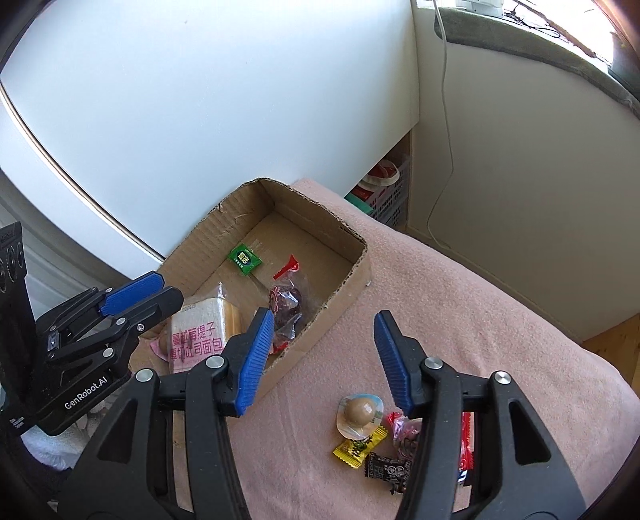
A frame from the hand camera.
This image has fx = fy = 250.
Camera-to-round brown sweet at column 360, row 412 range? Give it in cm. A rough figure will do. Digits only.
17
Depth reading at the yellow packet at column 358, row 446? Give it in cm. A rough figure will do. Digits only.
16
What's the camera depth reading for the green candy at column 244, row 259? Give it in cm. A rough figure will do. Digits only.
27
